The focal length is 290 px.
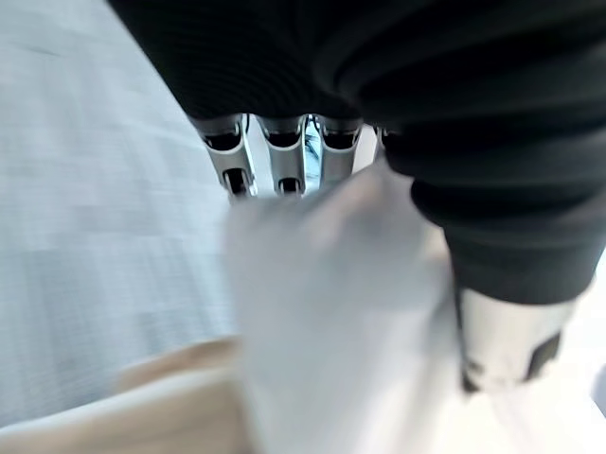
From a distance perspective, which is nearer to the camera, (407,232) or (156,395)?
(407,232)

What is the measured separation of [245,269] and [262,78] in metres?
0.08

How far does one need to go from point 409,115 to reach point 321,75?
20mm

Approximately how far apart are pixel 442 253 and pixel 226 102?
0.280 feet

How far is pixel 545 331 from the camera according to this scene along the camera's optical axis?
7.7 cm

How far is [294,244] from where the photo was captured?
12.2cm

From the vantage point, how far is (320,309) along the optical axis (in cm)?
11.3

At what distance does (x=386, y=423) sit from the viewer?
0.10 m

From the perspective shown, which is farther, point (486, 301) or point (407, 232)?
point (407, 232)

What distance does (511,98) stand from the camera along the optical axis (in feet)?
0.15

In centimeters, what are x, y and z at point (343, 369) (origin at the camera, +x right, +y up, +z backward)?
(1.2, -4.9, -10.4)

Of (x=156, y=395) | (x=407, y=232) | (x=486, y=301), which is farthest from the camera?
(x=156, y=395)

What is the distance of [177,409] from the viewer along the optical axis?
16.0 centimetres

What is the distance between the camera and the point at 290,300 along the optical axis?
0.387 ft

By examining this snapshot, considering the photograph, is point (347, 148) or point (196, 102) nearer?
point (196, 102)

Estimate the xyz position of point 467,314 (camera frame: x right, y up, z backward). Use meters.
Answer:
(0.047, -0.024, -0.087)

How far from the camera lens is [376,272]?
0.11 meters

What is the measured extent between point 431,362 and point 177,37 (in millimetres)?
119

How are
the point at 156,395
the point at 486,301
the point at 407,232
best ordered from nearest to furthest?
the point at 486,301, the point at 407,232, the point at 156,395

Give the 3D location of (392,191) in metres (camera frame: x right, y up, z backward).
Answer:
(0.032, 0.018, -0.114)

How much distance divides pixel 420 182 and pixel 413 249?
3.9 cm

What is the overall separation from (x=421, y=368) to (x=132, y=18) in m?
0.13

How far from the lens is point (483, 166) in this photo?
0.06 meters
